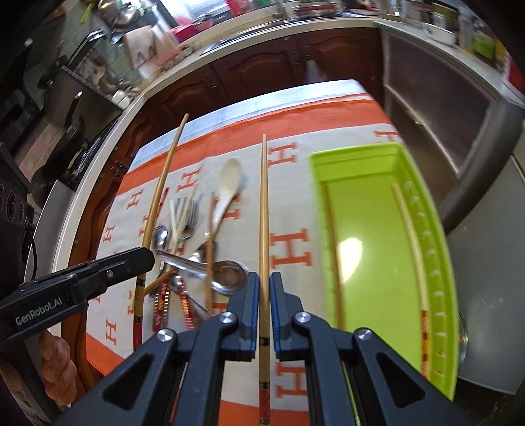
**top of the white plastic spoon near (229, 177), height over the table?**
2.7 centimetres

